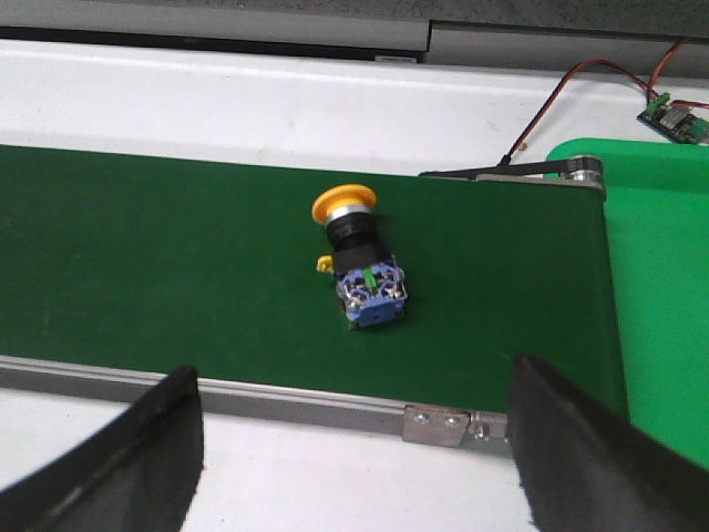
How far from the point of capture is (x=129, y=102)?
1.594ft

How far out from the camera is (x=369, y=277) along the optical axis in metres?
0.28

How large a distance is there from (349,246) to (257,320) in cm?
6.5

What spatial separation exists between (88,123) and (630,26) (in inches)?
17.76

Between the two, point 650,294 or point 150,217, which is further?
point 650,294

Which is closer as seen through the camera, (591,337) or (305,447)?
(591,337)

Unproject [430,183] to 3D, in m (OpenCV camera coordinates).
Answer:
(0.050, -0.044, 0.345)

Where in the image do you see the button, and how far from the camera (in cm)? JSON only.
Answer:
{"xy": [361, 264], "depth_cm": 28.6}

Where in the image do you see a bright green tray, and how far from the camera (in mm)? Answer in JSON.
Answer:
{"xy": [654, 299], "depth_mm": 370}

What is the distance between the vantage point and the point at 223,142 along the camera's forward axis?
18.08 inches

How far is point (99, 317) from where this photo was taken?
304mm

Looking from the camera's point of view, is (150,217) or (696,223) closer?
(150,217)

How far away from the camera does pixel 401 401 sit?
0.904 feet

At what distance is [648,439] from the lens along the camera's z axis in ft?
0.27

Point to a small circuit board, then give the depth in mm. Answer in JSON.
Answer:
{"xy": [674, 120], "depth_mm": 442}

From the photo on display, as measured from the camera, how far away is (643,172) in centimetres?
40.8

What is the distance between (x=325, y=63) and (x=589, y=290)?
0.32m

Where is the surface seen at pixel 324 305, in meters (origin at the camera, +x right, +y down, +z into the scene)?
(-0.015, 0.029, 0.304)

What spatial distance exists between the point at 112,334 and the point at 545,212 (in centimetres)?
25.8

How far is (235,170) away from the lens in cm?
35.5
